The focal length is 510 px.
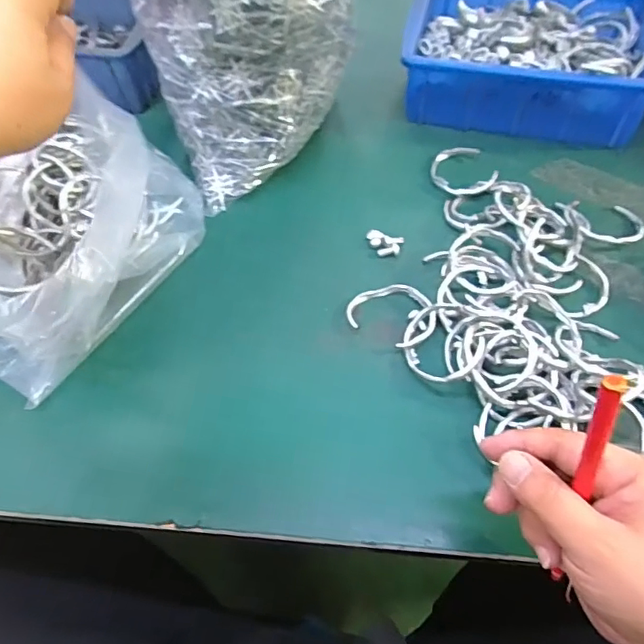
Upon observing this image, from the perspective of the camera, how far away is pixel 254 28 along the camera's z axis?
385 mm

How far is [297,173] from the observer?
0.503m

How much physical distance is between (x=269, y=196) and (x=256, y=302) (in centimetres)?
12.3

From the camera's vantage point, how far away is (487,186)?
46.2cm

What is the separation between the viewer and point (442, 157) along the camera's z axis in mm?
499

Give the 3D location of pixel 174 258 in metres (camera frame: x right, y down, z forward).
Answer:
(-0.125, -0.054, 0.437)

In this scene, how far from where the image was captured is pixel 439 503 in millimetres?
319

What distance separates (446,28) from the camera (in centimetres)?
53.4

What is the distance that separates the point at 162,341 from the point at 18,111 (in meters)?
0.208

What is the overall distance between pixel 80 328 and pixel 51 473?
0.104 metres

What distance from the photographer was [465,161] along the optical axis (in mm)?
495

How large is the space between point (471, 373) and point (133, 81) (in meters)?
0.457

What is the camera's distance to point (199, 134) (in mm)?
467

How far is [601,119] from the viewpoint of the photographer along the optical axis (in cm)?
47.7

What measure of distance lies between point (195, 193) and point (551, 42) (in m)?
0.362

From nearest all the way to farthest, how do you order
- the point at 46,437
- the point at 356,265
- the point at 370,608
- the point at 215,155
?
1. the point at 46,437
2. the point at 356,265
3. the point at 215,155
4. the point at 370,608

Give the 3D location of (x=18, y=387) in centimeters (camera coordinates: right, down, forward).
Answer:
(-22.5, 4.9, 38.2)

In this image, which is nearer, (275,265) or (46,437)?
(46,437)

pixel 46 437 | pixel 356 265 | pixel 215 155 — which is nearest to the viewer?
pixel 46 437

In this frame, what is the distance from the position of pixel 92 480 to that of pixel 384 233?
302 millimetres

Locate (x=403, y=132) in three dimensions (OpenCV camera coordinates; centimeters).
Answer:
(8.5, -19.6, 53.4)

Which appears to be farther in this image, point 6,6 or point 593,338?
point 593,338

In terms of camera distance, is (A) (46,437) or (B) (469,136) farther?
(B) (469,136)
